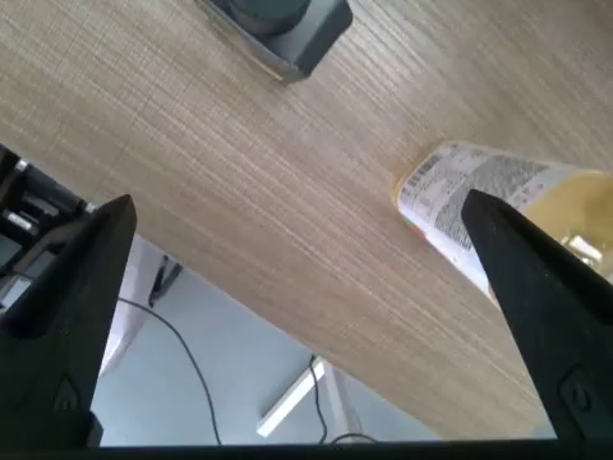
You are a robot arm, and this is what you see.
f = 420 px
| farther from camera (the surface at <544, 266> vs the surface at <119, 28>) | the surface at <119, 28> |
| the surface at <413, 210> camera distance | 261mm |
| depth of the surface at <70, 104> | 247mm |
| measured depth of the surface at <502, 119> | 288mm |
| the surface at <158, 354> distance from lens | 1103mm |
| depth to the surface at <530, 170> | 197mm |
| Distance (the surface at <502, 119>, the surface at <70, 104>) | 279mm |
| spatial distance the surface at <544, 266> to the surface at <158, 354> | 1156mm |
